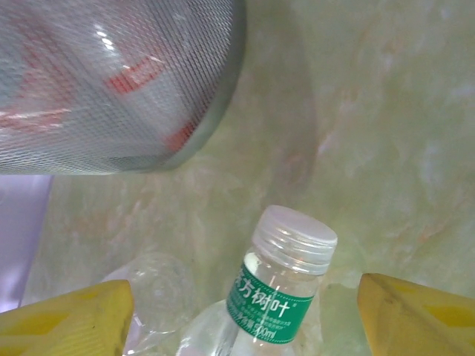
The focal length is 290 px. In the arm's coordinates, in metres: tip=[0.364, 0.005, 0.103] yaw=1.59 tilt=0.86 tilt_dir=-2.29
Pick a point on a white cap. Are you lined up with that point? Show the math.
White cap: pixel (289, 236)
Spot straight below the gripper: (320, 264)
Error right in the image ~ -0.010 m
Error up in the image ~ 0.013 m
Image right, in the arm's axes = (cos(yaw), sin(yaw)) = (cos(1.59), sin(1.59)) = (-0.019, 1.000)
Image up, in the arm's axes = (-sin(yaw), cos(yaw)) = (-1.000, -0.019)
Move = error right * image right + error up * image up = -0.010 * (-0.019, 1.000) + 0.013 * (-1.000, -0.019) = (-0.013, -0.010) m
New position = tip + move = (0.364, 0.005) + (-0.013, -0.010) = (0.351, -0.005) m
Distance to move = sqrt((-0.013)**2 + (-0.010)**2) = 0.016 m
Lined up (within 0.02 m)? 0.016 < 0.02, so yes
